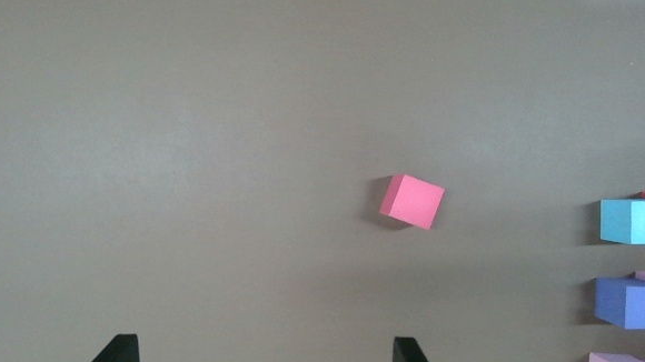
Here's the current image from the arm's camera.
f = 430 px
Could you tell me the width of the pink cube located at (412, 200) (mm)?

71 mm

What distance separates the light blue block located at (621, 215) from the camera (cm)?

61.3 cm

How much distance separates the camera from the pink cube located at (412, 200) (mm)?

585 mm

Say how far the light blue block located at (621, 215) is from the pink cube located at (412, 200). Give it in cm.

31.2 cm

